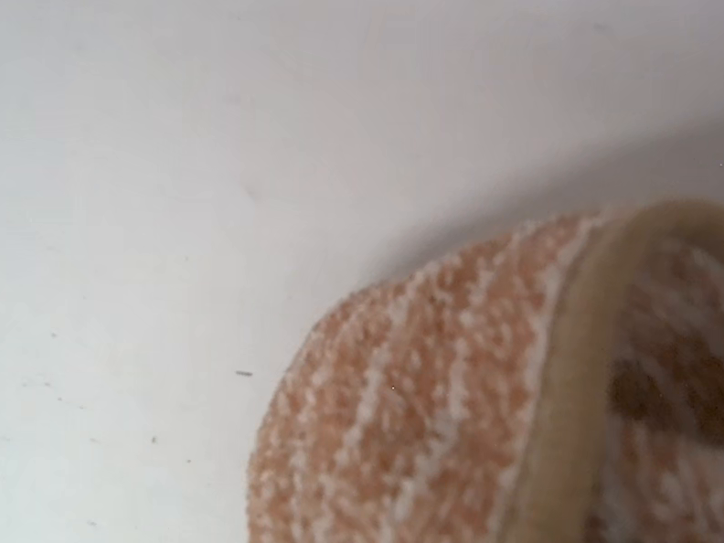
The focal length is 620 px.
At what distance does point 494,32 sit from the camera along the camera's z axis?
13.5 cm

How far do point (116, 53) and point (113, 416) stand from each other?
8.0 centimetres

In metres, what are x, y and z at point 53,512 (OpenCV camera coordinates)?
(-0.071, 0.052, 0.136)

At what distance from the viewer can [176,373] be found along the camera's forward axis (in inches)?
5.35

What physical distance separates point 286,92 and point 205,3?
0.030 metres

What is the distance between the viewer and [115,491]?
0.134 metres

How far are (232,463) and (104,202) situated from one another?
0.065 m

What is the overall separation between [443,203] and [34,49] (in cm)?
10.9

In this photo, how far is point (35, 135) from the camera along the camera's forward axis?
153 millimetres

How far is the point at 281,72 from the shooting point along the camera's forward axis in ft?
0.469

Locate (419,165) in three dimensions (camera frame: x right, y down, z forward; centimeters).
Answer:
(1.2, -2.0, 13.3)

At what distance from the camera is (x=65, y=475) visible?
13.7cm

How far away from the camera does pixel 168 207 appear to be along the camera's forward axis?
0.143 m

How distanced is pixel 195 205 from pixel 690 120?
0.105 meters

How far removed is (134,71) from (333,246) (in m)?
0.064

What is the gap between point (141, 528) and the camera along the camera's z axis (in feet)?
0.432

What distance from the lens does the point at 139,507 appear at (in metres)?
0.133

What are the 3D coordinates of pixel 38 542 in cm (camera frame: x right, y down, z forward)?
(-7.4, 5.8, 13.6)
